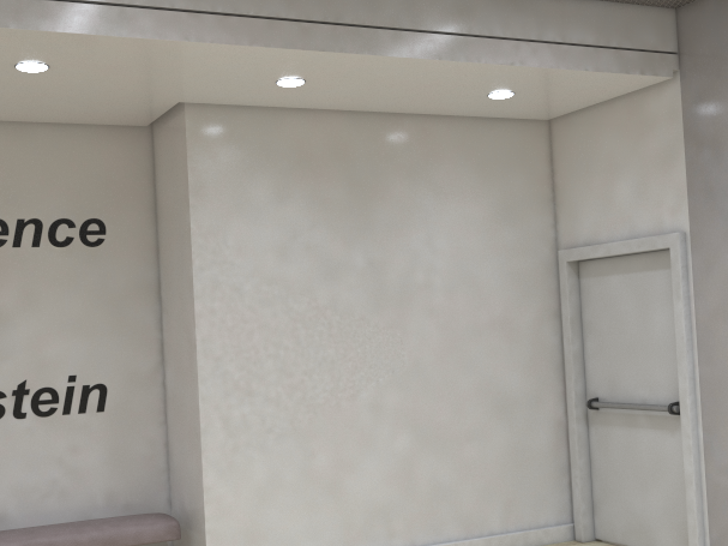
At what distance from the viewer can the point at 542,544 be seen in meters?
8.64

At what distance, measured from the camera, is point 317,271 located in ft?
26.2

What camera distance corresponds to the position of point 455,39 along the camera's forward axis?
22.5 feet

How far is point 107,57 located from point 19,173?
2007mm

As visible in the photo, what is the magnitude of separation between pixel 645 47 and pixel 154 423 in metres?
4.58

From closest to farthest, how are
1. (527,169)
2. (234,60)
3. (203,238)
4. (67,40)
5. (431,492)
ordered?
(67,40)
(234,60)
(203,238)
(431,492)
(527,169)

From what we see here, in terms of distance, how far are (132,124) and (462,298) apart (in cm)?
292

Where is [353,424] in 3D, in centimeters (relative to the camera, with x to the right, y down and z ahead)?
(-8, 114, 802)

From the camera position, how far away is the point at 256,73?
686 centimetres

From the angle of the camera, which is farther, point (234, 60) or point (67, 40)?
point (234, 60)

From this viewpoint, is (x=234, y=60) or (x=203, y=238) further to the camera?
(x=203, y=238)

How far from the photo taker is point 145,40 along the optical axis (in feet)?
19.5

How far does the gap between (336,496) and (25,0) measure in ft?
13.7

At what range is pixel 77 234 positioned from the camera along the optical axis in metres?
8.04

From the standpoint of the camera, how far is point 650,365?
809cm

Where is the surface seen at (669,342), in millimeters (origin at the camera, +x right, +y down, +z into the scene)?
(2259, 516, 7901)

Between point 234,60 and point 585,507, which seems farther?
point 585,507

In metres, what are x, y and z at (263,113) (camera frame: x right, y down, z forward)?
(-0.75, -1.18, 7.88)

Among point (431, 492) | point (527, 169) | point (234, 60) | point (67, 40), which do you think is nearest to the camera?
point (67, 40)

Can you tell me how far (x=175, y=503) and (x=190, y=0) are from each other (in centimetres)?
390

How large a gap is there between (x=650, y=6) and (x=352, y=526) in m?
4.35

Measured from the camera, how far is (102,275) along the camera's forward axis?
8.10 meters

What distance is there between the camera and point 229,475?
755cm
